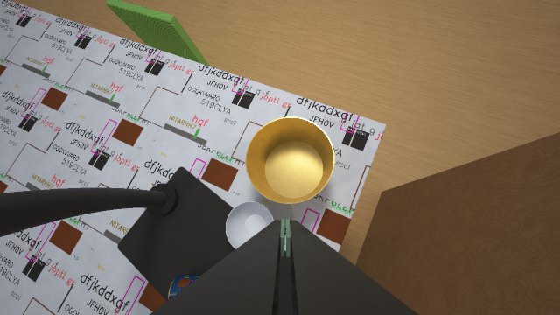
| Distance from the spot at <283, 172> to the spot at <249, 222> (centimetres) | 15.7 |
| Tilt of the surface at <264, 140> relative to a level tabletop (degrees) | 81 |
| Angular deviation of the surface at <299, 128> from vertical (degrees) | 9 |
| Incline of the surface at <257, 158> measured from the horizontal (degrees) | 81 |
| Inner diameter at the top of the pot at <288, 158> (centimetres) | 19.1 |
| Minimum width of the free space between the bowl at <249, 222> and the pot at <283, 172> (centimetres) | 3.0 |
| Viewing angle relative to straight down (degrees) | 16 |
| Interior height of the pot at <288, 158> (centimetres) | 11.6 |
